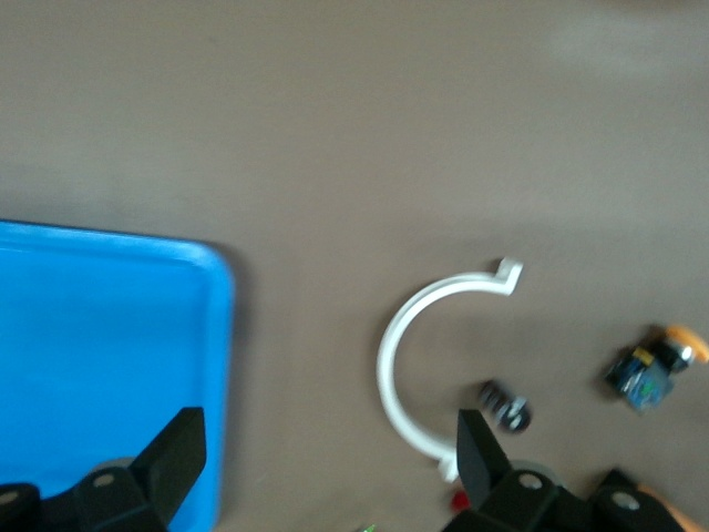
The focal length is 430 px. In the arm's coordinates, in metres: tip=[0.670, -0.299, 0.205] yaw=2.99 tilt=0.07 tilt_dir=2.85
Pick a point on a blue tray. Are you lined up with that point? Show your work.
Blue tray: at (116, 320)
Going straight down, the gripper lands at: (329, 320)
Error right in the picture ≈ -0.178 m
Error up in the picture ≈ 0.004 m
Picture right, in the arm's axes = (cos(yaw), sin(yaw)) = (cos(2.99), sin(2.99)) = (-0.989, 0.151)
Picture up, in the arm's axes = (-sin(yaw), cos(yaw)) = (-0.151, -0.989)
Move = error right · picture right + error up · picture up = -0.178 · (-0.989, 0.151) + 0.004 · (-0.151, -0.989) = (0.175, -0.031) m
Target = tip + move = (0.670, -0.299) + (0.175, -0.031) = (0.845, -0.330) m
Distance to move = √(0.175² + (-0.031)²) = 0.178 m
Lined up (within 0.02 m)? 0.178 ≥ 0.02, so no
